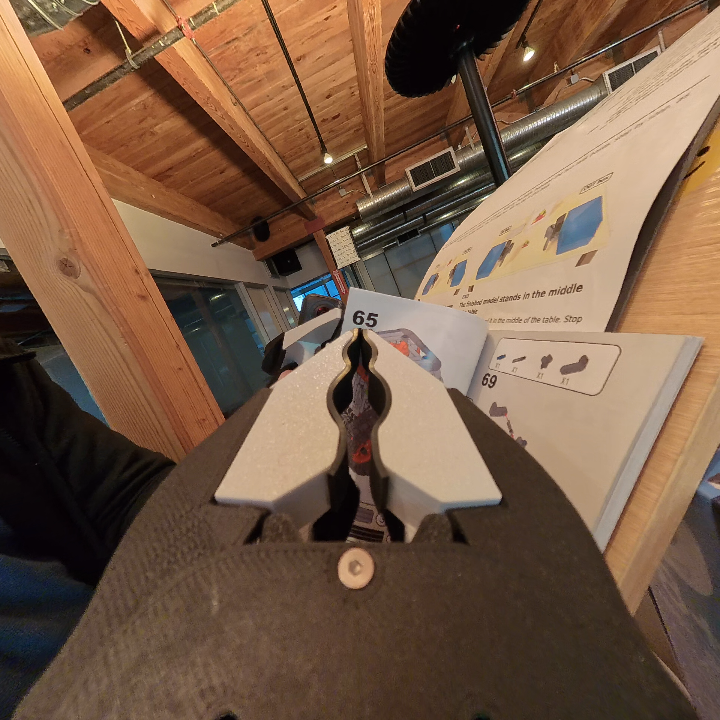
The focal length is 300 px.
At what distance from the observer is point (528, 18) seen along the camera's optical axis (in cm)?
307.8

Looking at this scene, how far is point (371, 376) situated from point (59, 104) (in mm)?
1175

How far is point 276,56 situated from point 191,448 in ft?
10.385

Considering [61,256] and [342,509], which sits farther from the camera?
[61,256]

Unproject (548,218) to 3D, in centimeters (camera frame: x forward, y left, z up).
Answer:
(16.9, -10.6, 7.9)

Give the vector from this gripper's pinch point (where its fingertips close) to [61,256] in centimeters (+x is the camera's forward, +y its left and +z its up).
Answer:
(51.3, 65.8, 21.4)

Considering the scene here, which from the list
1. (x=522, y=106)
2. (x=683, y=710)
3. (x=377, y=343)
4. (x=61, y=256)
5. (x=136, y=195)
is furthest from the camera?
(x=522, y=106)

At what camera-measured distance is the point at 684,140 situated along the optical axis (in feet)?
0.353

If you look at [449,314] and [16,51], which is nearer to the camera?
[449,314]

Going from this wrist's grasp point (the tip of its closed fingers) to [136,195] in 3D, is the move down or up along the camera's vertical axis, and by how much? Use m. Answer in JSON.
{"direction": "up", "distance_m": 1.535}

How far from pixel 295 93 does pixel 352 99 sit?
2.349 feet

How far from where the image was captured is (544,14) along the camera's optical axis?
10.461 feet

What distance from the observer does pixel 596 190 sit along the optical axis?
0.141 metres

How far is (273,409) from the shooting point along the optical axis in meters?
0.086

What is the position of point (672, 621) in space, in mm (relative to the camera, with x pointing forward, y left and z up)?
(136, -141, -118)

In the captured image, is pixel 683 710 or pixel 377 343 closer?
pixel 683 710

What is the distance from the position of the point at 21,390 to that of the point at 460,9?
1.145 metres

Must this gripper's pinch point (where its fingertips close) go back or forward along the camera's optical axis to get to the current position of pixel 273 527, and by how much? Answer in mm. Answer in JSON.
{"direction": "back", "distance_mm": 94}

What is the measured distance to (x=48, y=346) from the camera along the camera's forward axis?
8.172 feet

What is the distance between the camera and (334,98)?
315.0cm

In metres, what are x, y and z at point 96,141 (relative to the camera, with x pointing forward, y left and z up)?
(2.510, 2.189, 1.815)

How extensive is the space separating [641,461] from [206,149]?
159.60 inches

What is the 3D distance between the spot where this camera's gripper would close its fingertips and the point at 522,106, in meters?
6.277

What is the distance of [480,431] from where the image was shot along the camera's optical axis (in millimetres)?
80

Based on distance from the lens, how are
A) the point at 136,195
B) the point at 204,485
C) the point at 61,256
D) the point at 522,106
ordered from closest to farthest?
the point at 204,485, the point at 61,256, the point at 136,195, the point at 522,106

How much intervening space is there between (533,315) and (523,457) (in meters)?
0.104

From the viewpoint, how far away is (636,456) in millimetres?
85
